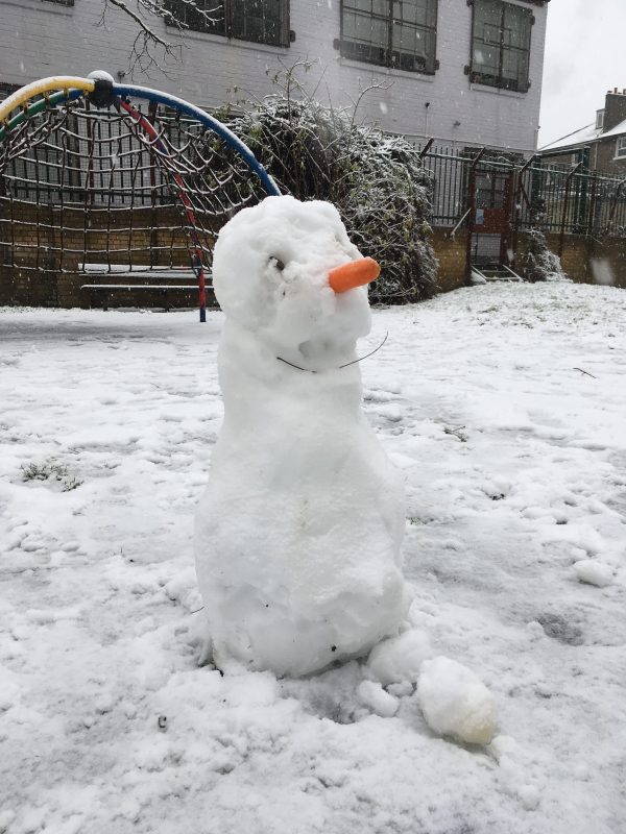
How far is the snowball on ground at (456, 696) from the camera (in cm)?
121.7
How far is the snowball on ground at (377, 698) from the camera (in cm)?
129.4
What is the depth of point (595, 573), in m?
1.82
